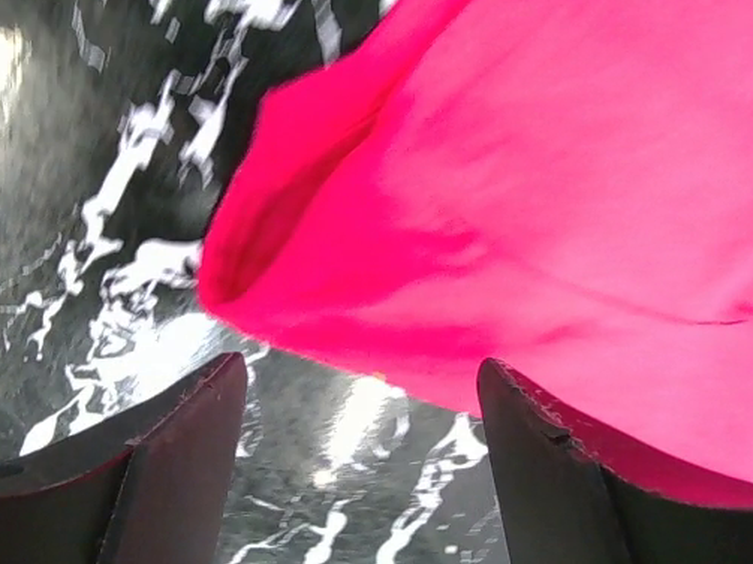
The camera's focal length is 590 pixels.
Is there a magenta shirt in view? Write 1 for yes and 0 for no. 1
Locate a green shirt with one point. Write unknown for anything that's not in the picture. unknown
